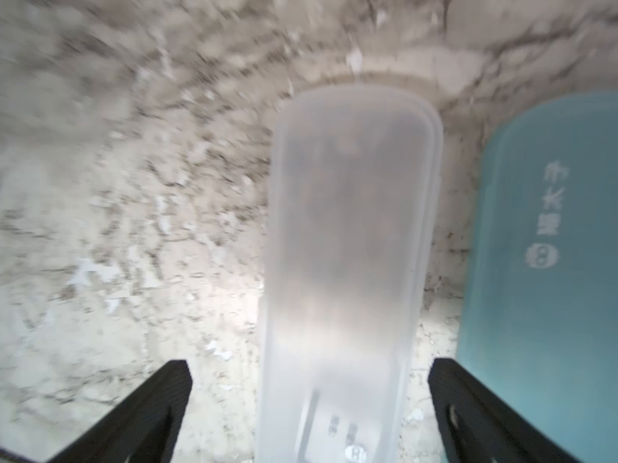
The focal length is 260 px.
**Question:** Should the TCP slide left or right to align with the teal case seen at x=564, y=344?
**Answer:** Going by the photo, right.

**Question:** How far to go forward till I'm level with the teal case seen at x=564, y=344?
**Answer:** 1.9 centimetres along the approach axis.

